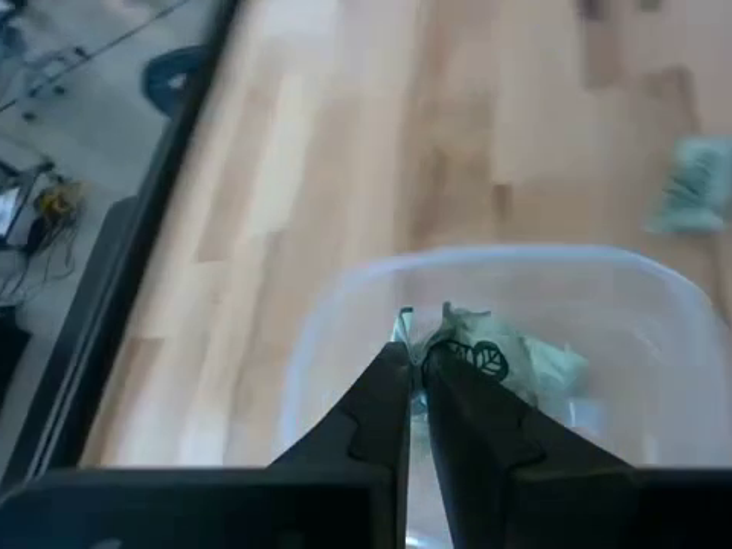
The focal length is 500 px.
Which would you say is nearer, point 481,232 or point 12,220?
point 481,232

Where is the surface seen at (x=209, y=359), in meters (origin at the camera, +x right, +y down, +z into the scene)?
(-0.094, 0.051, 0.297)

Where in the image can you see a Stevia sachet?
(468, 354)

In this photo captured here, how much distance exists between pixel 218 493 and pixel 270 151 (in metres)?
0.34

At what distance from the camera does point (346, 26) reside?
0.37 m

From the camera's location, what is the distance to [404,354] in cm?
9.9

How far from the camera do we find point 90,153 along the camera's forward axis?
9.279 feet

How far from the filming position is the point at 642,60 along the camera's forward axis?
22.6 centimetres

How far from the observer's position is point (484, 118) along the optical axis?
263 mm

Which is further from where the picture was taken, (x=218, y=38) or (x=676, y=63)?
(x=218, y=38)

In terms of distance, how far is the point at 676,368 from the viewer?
168mm

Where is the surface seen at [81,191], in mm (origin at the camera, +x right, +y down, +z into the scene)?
(-1532, -447, 2667)

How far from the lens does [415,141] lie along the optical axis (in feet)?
0.93

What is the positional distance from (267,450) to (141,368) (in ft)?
0.44

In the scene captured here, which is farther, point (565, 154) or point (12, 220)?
point (12, 220)

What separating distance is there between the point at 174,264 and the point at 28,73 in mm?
4147

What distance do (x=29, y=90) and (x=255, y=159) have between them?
13.492ft

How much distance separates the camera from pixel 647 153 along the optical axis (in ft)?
0.68
